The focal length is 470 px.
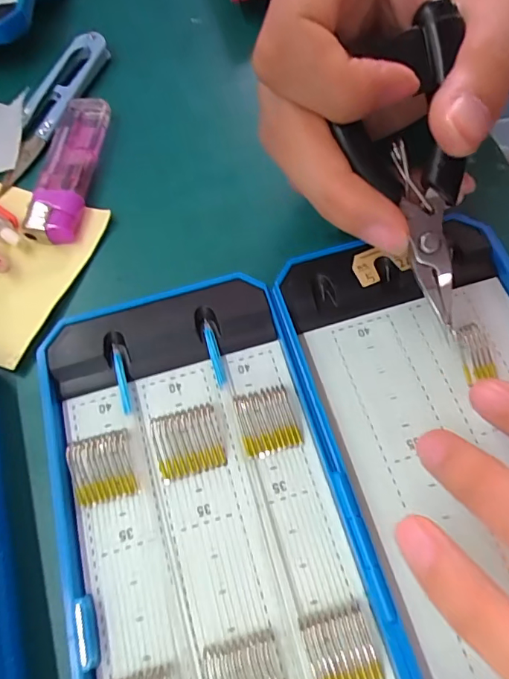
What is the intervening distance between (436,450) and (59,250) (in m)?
0.169

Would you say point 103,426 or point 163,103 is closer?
point 103,426

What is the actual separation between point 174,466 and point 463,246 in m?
0.134

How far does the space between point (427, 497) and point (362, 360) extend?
0.162 ft

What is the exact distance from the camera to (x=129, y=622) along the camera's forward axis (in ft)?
0.458

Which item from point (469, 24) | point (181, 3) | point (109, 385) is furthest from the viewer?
point (181, 3)

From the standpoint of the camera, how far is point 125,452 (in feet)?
0.518

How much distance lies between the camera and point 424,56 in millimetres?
142

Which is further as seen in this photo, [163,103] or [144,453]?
[163,103]

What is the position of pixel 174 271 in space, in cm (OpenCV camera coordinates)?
(-3.6, -3.1, 21.3)

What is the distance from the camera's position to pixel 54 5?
10.96 inches

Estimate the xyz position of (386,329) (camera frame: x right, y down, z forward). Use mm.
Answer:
(49, -4, 174)

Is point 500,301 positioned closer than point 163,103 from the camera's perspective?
Yes

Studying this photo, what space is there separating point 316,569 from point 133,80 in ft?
0.827

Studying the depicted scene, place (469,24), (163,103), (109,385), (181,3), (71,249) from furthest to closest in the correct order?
(181,3), (163,103), (71,249), (109,385), (469,24)

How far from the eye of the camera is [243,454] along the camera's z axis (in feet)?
0.515

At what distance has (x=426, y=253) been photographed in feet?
0.488

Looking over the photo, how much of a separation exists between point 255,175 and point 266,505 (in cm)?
16.0

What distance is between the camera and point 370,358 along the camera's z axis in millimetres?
170

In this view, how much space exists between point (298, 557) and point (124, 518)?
0.056 metres

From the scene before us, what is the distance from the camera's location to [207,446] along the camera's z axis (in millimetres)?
157

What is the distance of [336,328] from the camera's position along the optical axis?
0.574 ft

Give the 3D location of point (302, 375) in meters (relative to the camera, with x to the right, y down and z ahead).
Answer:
(0.017, 0.013, 0.167)
